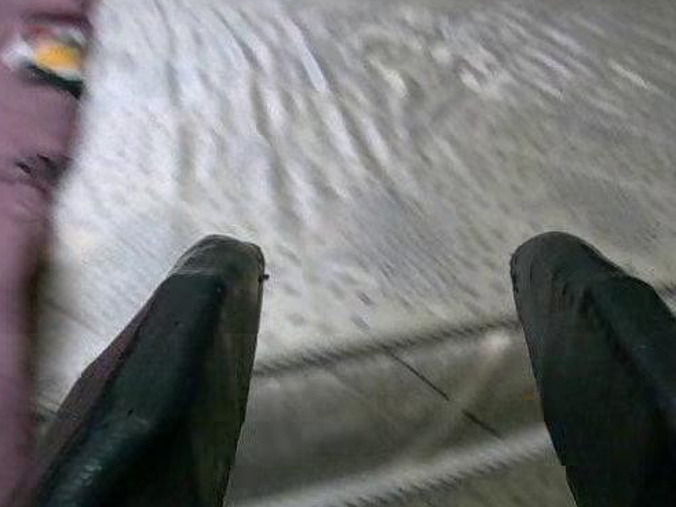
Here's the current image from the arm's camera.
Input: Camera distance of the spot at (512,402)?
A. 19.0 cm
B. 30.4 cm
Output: B
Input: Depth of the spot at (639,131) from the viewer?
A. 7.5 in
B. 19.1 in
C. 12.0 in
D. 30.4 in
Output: B
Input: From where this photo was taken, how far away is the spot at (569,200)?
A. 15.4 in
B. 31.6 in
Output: A
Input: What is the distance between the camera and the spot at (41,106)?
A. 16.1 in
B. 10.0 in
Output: A
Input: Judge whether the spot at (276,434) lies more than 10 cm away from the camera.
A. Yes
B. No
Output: A
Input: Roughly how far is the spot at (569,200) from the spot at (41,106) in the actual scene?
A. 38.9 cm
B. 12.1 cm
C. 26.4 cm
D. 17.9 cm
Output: A
